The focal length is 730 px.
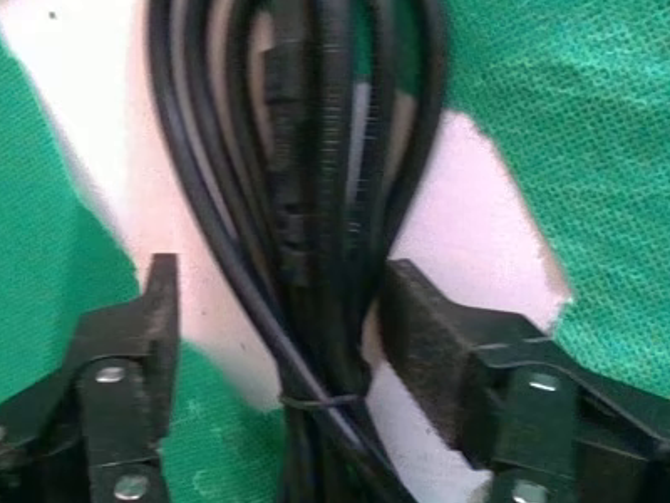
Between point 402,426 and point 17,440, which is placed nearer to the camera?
point 17,440

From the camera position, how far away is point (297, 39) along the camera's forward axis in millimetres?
146

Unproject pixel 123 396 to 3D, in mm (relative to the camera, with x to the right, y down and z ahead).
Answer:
(-33, 22, 109)

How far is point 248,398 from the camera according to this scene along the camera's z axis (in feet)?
0.622

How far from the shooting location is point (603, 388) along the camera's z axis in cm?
12.4

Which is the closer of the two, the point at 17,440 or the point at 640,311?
the point at 17,440

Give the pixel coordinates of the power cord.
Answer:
[287, 111]

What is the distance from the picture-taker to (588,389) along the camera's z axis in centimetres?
12.4

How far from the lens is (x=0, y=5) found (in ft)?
0.584

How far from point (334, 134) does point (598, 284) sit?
0.215 ft

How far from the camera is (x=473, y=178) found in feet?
0.530

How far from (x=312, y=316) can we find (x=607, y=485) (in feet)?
0.212

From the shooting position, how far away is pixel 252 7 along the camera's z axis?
15.8cm

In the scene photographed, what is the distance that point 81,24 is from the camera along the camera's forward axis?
0.573ft

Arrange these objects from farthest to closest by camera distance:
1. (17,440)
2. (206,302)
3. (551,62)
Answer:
1. (206,302)
2. (551,62)
3. (17,440)

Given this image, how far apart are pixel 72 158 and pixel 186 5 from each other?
5.3 centimetres

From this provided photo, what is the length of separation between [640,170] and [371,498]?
8.8 cm

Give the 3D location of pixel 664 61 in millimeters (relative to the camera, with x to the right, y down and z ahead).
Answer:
(62, -36, 149)
